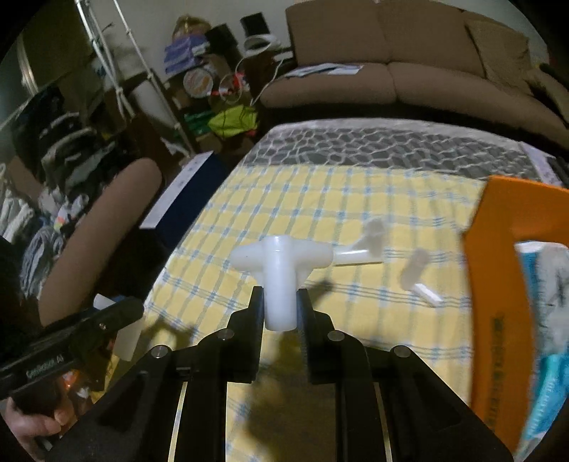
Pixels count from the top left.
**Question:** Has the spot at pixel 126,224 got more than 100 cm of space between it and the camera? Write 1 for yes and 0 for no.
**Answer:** 0

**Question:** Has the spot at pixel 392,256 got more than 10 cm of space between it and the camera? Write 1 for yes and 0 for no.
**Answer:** 1

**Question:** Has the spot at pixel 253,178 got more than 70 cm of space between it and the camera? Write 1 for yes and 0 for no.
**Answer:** 0

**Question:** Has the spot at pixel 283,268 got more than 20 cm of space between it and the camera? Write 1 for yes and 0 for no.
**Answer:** 0

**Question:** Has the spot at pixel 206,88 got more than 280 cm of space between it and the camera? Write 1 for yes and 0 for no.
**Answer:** 0

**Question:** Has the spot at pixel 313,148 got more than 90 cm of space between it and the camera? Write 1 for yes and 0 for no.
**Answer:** 0

